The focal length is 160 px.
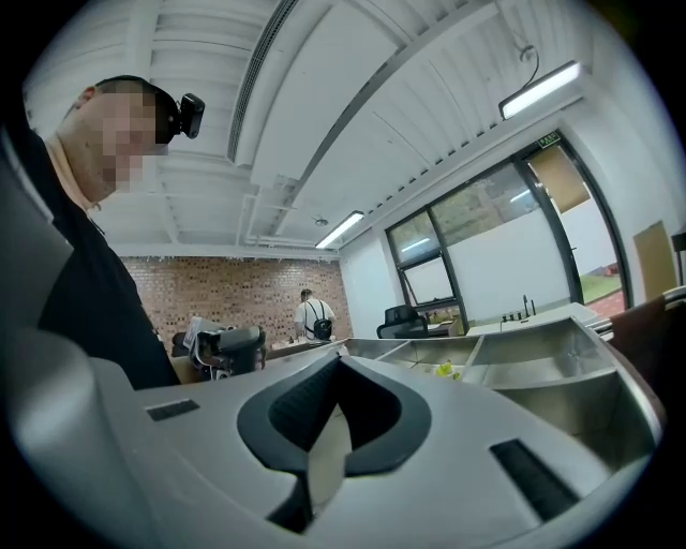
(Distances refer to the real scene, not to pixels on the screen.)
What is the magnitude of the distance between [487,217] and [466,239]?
0.41 metres

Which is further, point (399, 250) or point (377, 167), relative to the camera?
point (399, 250)

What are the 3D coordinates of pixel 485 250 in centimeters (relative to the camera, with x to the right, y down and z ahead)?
(182.8, -29.6, 170.5)

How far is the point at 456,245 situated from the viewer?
2.00m

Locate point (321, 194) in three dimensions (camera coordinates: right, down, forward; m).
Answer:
(-0.319, -1.082, 2.089)

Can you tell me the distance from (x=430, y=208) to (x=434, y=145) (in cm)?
97.5

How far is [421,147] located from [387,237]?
153.9 cm

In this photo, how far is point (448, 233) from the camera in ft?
6.81

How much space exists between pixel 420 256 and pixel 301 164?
202.2 centimetres

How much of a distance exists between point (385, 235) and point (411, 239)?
0.47 meters

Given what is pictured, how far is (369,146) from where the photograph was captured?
4.740 feet

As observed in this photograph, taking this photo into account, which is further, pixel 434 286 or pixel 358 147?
pixel 434 286

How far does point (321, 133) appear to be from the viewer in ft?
3.64

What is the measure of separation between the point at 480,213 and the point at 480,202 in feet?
0.54

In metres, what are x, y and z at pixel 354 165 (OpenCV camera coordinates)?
(0.117, -1.257, 1.689)

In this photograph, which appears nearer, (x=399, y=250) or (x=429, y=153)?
(x=429, y=153)

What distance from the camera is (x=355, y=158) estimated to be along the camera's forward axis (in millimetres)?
1581

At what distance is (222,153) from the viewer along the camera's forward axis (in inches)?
45.67

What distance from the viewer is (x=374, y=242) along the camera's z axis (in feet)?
9.47

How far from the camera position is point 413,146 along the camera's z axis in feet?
4.76

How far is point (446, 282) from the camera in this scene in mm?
2071
